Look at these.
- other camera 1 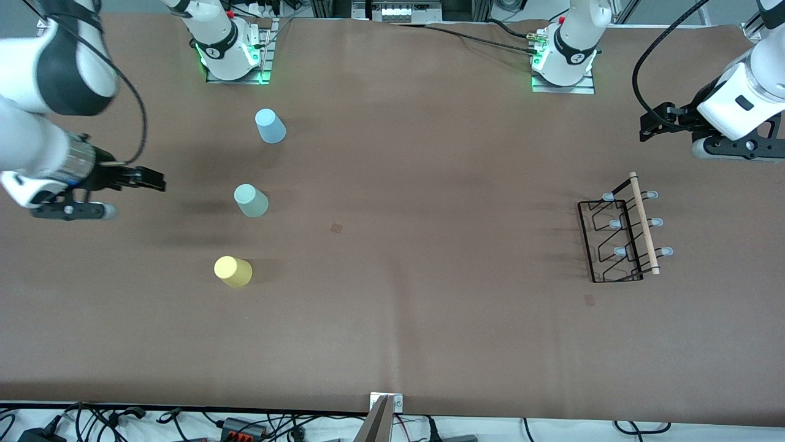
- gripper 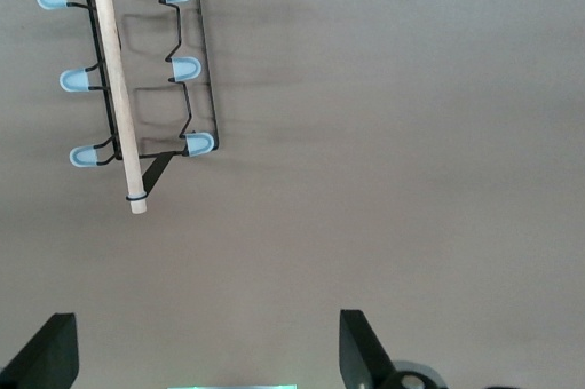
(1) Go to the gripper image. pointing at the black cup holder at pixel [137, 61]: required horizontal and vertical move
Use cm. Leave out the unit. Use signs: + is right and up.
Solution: [-11.2, 13.8]
